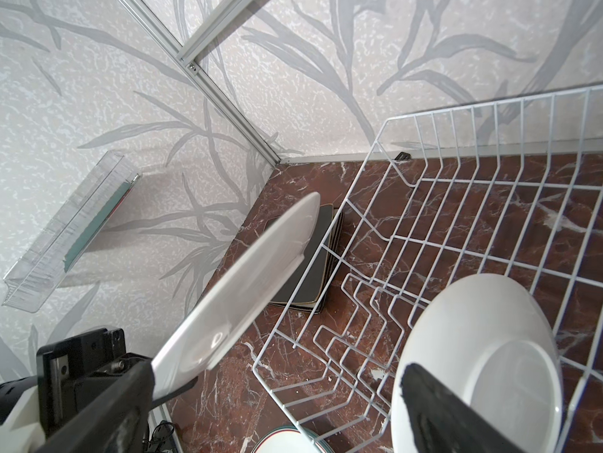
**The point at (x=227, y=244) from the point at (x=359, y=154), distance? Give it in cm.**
50cm.

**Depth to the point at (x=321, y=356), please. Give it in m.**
0.44m.

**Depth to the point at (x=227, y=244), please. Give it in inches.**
33in.

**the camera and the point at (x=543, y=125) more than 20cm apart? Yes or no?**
Yes.

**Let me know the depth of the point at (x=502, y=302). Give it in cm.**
22cm.

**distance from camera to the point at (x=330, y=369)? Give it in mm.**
399mm.

